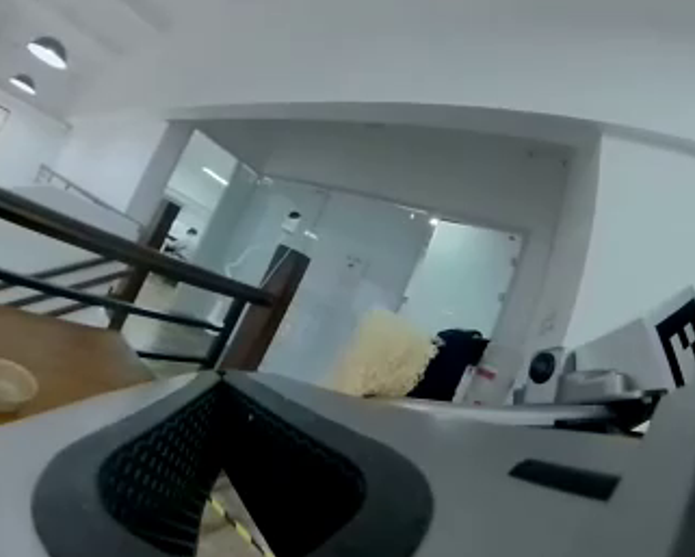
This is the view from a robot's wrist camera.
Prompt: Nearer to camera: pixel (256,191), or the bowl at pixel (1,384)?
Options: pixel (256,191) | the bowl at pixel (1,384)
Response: the bowl at pixel (1,384)

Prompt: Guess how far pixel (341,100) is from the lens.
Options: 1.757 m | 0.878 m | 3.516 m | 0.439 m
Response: 1.757 m

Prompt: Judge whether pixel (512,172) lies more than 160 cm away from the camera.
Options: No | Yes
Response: Yes

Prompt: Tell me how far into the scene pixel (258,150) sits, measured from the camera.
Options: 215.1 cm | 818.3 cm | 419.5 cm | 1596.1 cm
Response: 419.5 cm

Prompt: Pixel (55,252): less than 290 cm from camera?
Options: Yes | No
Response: Yes

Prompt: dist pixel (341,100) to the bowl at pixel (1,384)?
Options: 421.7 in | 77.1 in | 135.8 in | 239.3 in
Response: 77.1 in

